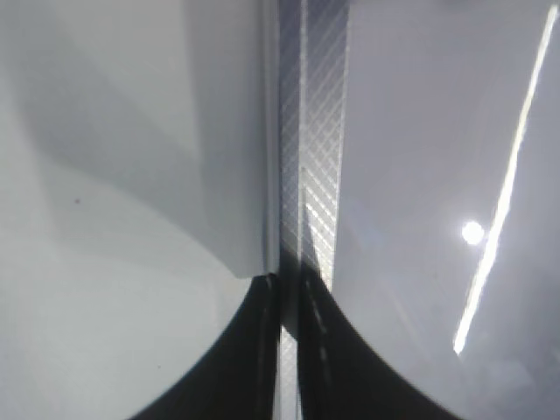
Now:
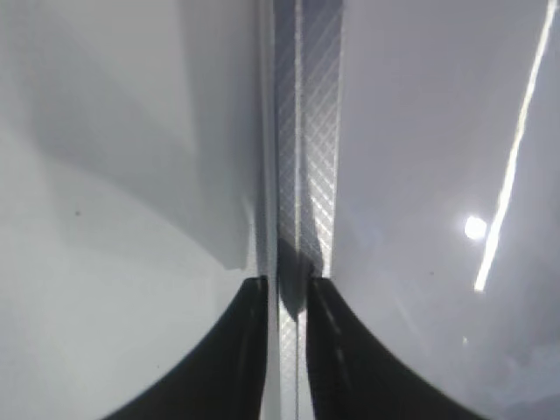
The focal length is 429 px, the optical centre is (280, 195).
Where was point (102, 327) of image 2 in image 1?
[96, 322]
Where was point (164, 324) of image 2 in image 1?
[160, 319]
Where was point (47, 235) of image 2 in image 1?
[39, 224]
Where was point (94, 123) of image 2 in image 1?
[89, 106]
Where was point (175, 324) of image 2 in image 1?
[172, 320]
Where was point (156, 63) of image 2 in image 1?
[154, 43]
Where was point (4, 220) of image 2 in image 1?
out of view
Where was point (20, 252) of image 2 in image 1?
[11, 242]
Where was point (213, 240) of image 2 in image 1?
[212, 232]
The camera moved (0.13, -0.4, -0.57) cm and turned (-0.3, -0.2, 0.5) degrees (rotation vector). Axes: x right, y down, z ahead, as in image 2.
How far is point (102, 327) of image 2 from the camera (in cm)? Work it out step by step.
Match in image 1: (96, 322)
Lens distortion: small
With the camera's turn undone = (96, 322) rotated by (0.3, 0.2, -0.5) degrees = (99, 321)
Disparity in y = 321 - 327 = -6 px, too small to triangulate
Depth ≈ 16.4 cm
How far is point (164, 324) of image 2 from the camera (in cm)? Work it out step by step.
Match in image 1: (160, 319)
Lens distortion: small
With the camera's turn undone = (160, 319) rotated by (0.3, 0.2, -0.5) degrees = (163, 317)
Disparity in y = 317 - 324 = -7 px, too small to triangulate
Depth ≈ 17.0 cm
